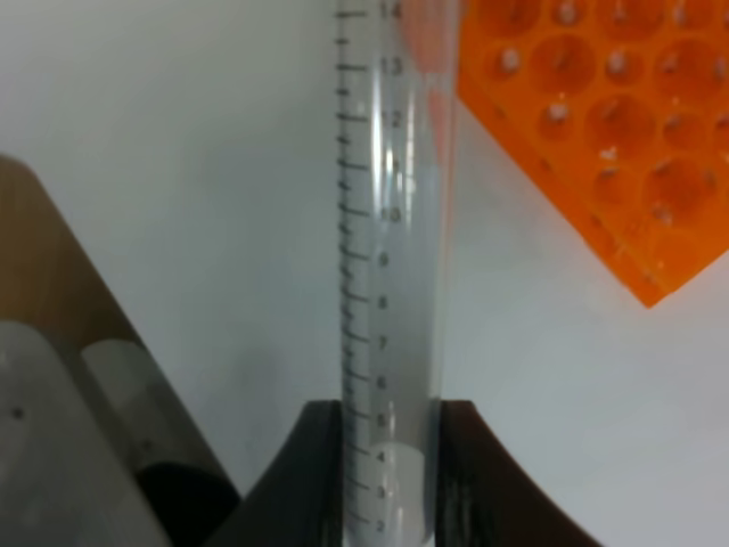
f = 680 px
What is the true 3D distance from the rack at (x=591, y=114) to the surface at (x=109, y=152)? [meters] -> 0.234 m
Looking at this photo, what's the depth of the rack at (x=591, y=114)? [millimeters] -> 275 mm
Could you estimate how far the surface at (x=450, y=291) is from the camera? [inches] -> 12.0 in
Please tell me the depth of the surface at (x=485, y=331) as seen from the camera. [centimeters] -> 30.1 cm
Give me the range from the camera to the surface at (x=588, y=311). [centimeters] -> 29.8 cm
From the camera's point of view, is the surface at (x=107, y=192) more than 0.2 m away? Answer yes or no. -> yes
